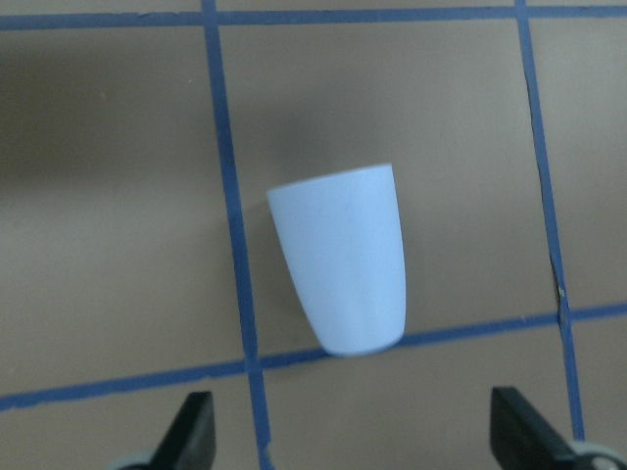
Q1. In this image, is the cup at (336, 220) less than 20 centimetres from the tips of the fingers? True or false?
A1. true

